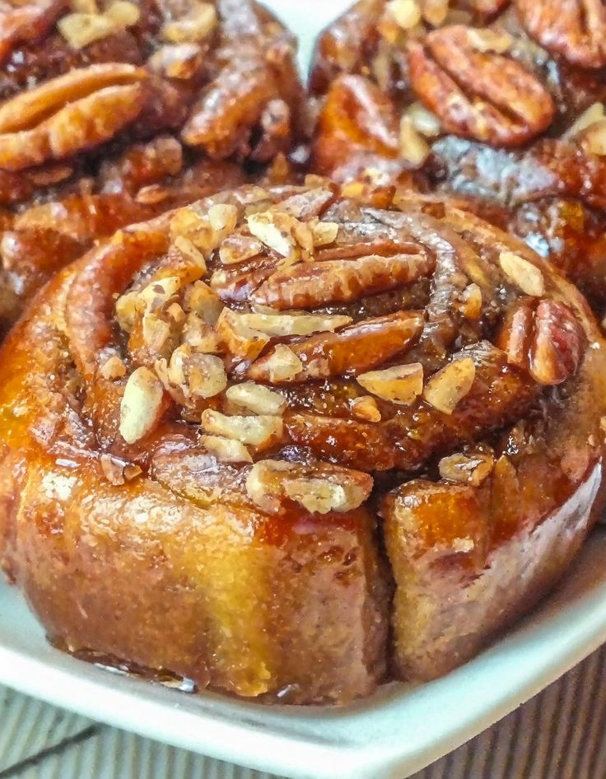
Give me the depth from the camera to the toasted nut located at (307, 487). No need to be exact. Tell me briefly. That's 192 mm.
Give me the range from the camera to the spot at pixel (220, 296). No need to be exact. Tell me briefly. About 207 mm.
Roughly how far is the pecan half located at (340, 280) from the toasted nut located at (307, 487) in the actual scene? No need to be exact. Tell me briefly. Approximately 32 mm.
